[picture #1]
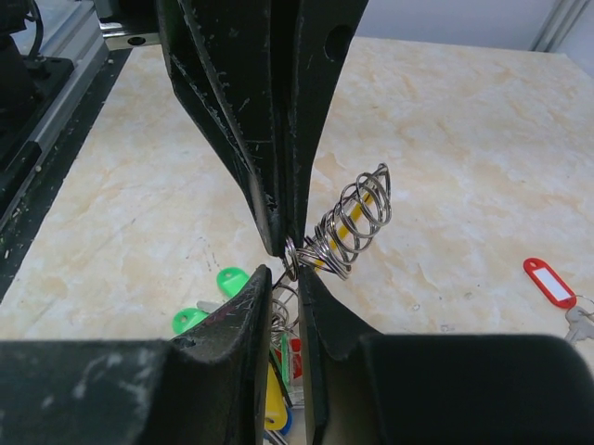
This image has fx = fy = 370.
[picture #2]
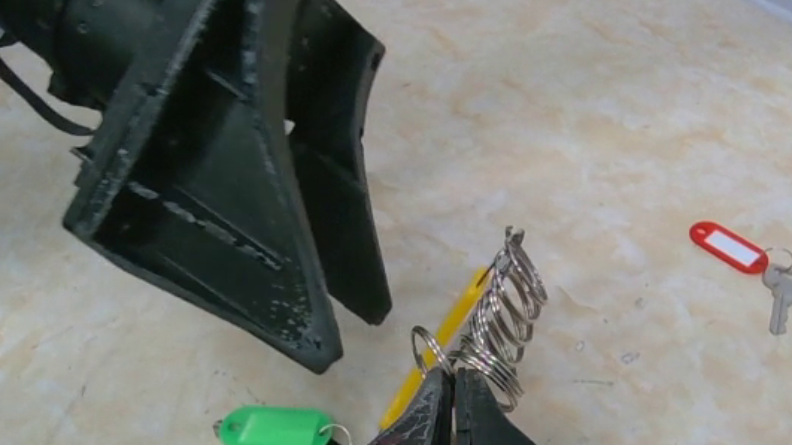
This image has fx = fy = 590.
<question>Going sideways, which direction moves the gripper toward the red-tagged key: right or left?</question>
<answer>right</answer>
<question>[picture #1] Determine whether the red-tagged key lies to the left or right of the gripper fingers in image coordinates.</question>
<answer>right</answer>
